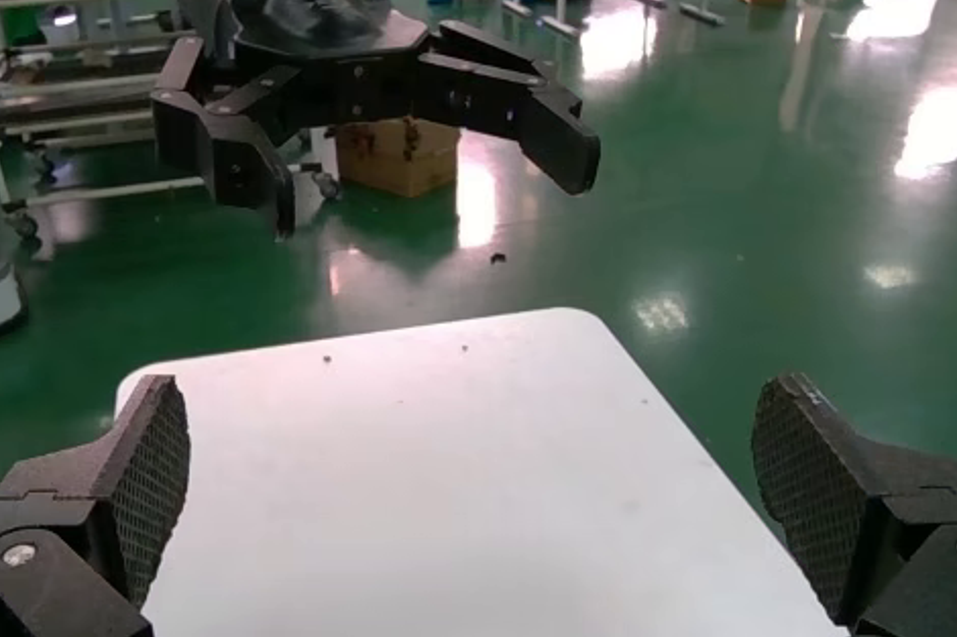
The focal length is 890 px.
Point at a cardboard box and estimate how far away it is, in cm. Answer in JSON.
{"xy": [393, 151], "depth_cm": 303.2}
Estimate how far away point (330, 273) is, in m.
2.595
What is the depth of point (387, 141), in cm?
302.3
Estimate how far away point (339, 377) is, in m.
0.992
